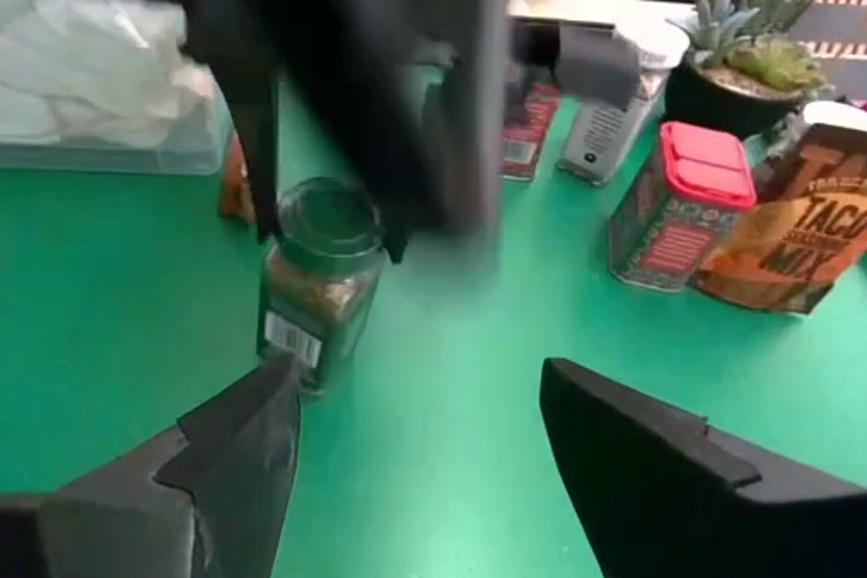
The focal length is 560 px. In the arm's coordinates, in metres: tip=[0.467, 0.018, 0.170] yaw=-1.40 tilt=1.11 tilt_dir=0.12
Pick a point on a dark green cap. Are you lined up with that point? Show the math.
Dark green cap: pixel (331, 222)
Going straight down, the gripper lands: below the picture
Error right in the picture ~ -0.023 m
Error up in the picture ~ 0.108 m
Picture right, in the arm's axes = (cos(yaw), sin(yaw)) = (cos(-1.40), sin(-1.40)) = (0.170, -0.985)
Picture up, in the arm's axes = (-sin(yaw), cos(yaw)) = (0.985, 0.170)
Move = error right * picture right + error up * picture up = -0.023 * (0.170, -0.985) + 0.108 * (0.985, 0.170) = (0.102, 0.041) m
New position = tip + move = (0.467, 0.018) + (0.102, 0.041) = (0.569, 0.059) m
Length of the move = sqrt(0.102**2 + 0.041**2) = 0.110 m
Lined up (within 0.02 m)? 0.110 >= 0.02, so no
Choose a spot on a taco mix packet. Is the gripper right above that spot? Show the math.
Taco mix packet: pixel (814, 212)
Going straight down, the gripper lands: below the picture
Error right in the picture ~ 0.235 m
Error up in the picture ~ 0.168 m
Picture right, in the arm's axes = (cos(yaw), sin(yaw)) = (cos(-1.40), sin(-1.40)) = (0.170, -0.985)
Picture up, in the arm's axes = (-sin(yaw), cos(yaw)) = (0.985, 0.170)
Move = error right * picture right + error up * picture up = 0.235 * (0.170, -0.985) + 0.168 * (0.985, 0.170) = (0.205, -0.203) m
New position = tip + move = (0.467, 0.018) + (0.205, -0.203) = (0.672, -0.185) m
Length of the move = sqrt(0.205**2 + (-0.203)**2) = 0.289 m
Lined up (within 0.02 m)? 0.289 >= 0.02, so no
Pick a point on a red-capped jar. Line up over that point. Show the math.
Red-capped jar: pixel (683, 188)
Going straight down, the gripper lands: below the picture
Error right in the picture ~ 0.166 m
Error up in the picture ~ 0.181 m
Picture right, in the arm's axes = (cos(yaw), sin(yaw)) = (cos(-1.40), sin(-1.40)) = (0.170, -0.985)
Picture up, in the arm's axes = (-sin(yaw), cos(yaw)) = (0.985, 0.170)
Move = error right * picture right + error up * picture up = 0.166 * (0.170, -0.985) + 0.181 * (0.985, 0.170) = (0.207, -0.133) m
New position = tip + move = (0.467, 0.018) + (0.207, -0.133) = (0.674, -0.115) m
Length of the move = sqrt(0.207**2 + (-0.133)**2) = 0.246 m
Lined up to begin with (within 0.02 m)? 0.246 >= 0.02, so no
